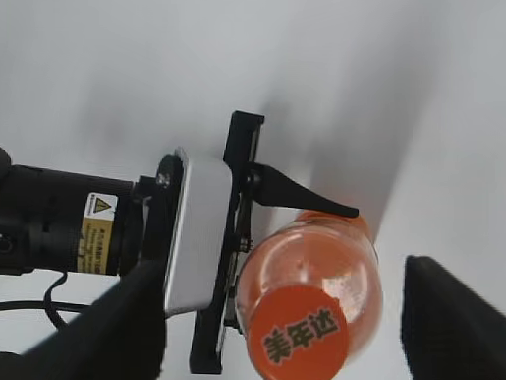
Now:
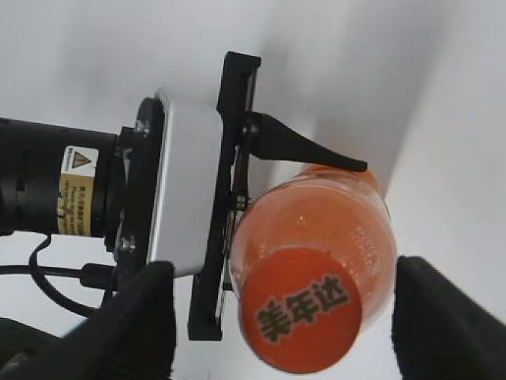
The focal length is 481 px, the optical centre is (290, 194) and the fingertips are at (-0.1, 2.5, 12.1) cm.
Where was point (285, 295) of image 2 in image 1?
[286, 324]
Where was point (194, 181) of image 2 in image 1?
[206, 226]
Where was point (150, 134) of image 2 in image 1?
[170, 185]
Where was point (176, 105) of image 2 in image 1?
[193, 161]
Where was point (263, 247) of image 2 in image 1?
[267, 285]
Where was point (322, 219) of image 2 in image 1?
[317, 261]
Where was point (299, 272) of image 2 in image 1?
[297, 305]
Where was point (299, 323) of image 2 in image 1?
[297, 348]
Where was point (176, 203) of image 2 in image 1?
[190, 245]
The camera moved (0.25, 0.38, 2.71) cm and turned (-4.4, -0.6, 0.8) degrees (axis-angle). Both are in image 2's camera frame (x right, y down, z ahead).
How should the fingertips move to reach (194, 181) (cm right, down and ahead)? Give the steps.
In image 1: (206, 226)
Lens distortion: small
Corrected for the turn = (206, 226) rotated by (4.4, 0.6, -0.8) degrees = (212, 190)
Shift in x = 212 - 194 = 18 px
Pixels from centre = 212 - 290 = -78 px
Depth = (focal length * move right - pixels from centre * move ahead) / shift = (481 * 0.25 - (-78) * 2.71) / 18 = (120.25 - (-211.38)) / 18 = 331.63 / 18 = 18.4 cm
Right of the camera = (x - centre x) * depth / focal length = (194 - 290) * 18.4 / 481 = -3.7 cm
Down from the camera = (y - centre y) * depth / focal length = (181 - 194) * 18.4 / 481 = -0.5 cm
From the fingertips = (right, down, depth) - fingertips = (-3.7, -0.5, 18.4) - (-0.1, 2.5, 12.1) = (-3.6, -3.0, 6.3) cm
If I closed now, would that point be between the fingertips? no
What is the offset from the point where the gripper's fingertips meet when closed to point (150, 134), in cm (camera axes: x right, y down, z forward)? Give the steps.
In image 1: (170, 185)
Lens distortion: small
Corrected for the turn = (170, 185) rotated by (4.4, 0.6, -0.8) degrees = (174, 150)
Shift in x = 174 - 150 = 24 px
Pixels from centre = 174 - 290 = -116 px
Depth = (focal length * move right - pixels from centre * move ahead) / shift = (481 * 0.25 - (-116) * 2.71) / 24 = (120.25 - (-314.36)) / 24 = 434.61 / 24 = 18.1 cm
Right of the camera = (x - centre x) * depth / focal length = (150 - 290) * 18.1 / 481 = -5.3 cm
Down from the camera = (y - centre y) * depth / focal length = (134 - 194) * 18.1 / 481 = -2.3 cm
From the fingertips = (right, down, depth) - fingertips = (-5.3, -2.3, 18.1) - (-0.1, 2.5, 12.1) = (-5.2, -4.8, 6.0) cm
If I closed now, would that point be between the fingertips? no
